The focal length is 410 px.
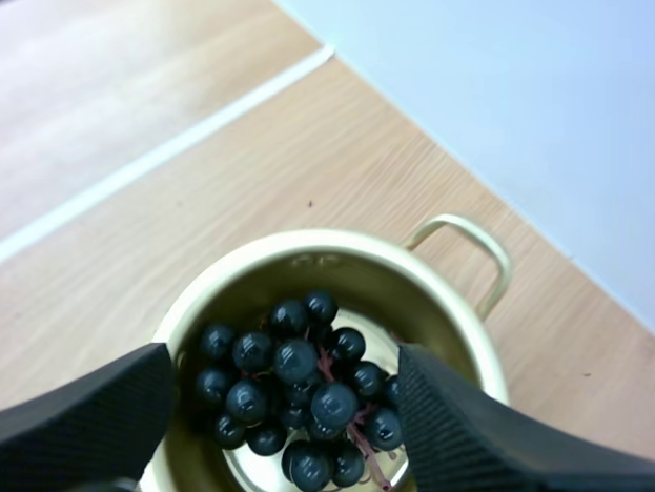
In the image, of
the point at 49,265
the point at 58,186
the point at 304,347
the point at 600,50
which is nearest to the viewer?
the point at 304,347

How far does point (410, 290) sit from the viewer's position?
0.712 ft

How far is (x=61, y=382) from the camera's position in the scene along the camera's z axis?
24.1 cm

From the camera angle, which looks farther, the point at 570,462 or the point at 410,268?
the point at 410,268

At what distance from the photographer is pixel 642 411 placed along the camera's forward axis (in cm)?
25.5

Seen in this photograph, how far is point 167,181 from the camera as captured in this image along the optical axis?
0.303m

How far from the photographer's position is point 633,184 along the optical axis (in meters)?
0.226

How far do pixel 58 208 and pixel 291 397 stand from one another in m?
0.227

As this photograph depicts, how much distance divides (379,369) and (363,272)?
0.189 feet

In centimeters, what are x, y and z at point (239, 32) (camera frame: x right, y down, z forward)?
(-8.0, -19.5, 37.1)

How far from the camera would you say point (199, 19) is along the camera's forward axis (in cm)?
37.4

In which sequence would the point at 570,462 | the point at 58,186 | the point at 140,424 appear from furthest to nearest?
1. the point at 58,186
2. the point at 140,424
3. the point at 570,462

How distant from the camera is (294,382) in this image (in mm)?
172

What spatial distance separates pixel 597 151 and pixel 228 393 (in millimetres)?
238

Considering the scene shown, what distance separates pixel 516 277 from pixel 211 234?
219mm

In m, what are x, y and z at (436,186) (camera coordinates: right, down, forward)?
(0.085, -0.046, 0.316)

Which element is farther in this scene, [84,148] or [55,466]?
[84,148]

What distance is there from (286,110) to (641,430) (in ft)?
1.102

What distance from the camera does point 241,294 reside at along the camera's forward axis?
212 millimetres

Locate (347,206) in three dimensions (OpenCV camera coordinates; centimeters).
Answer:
(1.5, -2.9, 30.4)

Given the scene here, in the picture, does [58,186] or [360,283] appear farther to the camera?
[58,186]

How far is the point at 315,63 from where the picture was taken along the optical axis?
1.184ft

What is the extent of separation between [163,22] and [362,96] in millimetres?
194
